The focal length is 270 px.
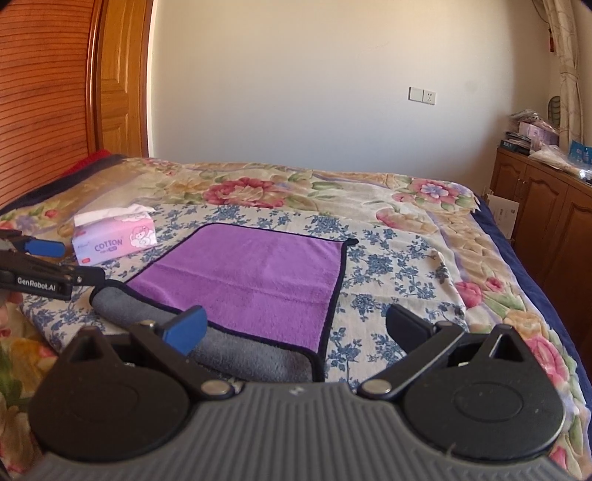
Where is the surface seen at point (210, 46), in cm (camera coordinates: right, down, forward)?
(-60.6, -136.8, 148.2)

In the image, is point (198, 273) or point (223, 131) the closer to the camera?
point (198, 273)

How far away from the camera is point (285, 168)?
0.998 metres

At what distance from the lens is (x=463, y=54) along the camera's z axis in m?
1.193

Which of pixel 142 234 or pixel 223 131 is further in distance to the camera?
pixel 223 131

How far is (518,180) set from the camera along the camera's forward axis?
115.5 centimetres

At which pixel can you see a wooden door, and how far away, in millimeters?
(122,74), 1362 millimeters

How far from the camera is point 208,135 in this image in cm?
179.5

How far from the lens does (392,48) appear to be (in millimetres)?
1305

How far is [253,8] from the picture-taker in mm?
1315

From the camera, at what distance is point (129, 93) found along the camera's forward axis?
148.8 cm

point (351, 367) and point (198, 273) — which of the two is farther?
point (198, 273)

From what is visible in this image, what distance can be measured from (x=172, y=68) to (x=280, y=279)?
2022mm

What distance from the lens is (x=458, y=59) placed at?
1.218m

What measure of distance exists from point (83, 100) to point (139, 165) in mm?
401

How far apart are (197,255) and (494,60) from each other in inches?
79.75

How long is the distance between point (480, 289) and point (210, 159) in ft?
6.164

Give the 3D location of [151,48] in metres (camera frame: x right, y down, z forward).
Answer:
(-1.125, -1.504, 1.497)
